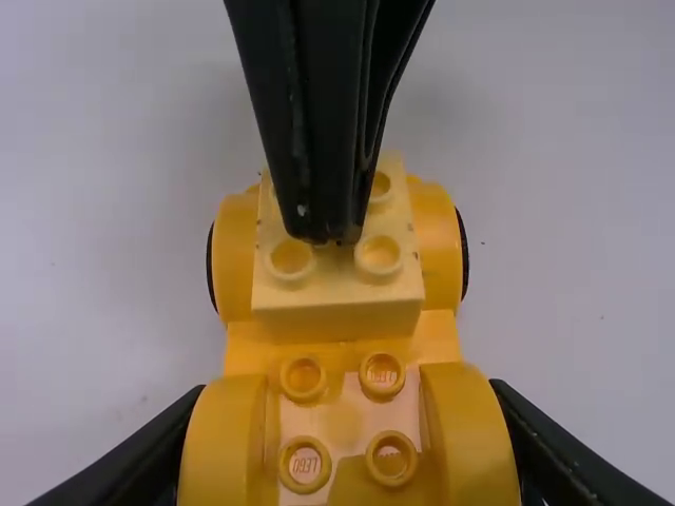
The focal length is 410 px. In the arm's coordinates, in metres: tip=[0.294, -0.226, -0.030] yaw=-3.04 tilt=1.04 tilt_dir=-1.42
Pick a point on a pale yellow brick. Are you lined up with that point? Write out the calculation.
Pale yellow brick: pixel (338, 296)
Spot straight below the gripper: (348, 406)
Offset right in the image ≈ 0.000 m
Offset up in the image ≈ 0.012 m
Image right, in the arm's axes = (cos(yaw), sin(yaw)) = (cos(-3.04), sin(-3.04)) = (-0.995, -0.101)
Image up, in the arm's axes = (-sin(yaw), cos(yaw)) = (0.101, -0.995)
Move = offset right * image right + offset up * image up = 0.000 * (-0.995, -0.101) + 0.012 * (0.101, -0.995) = (0.001, -0.012) m
Goal = tip + move = (0.294, -0.226) + (0.001, -0.012) = (0.295, -0.238) m
Distance to move = sqrt(0.001^2 + (-0.012)^2) = 0.012 m
Lined up (within 0.02 m)? 0.012 < 0.02, so yes
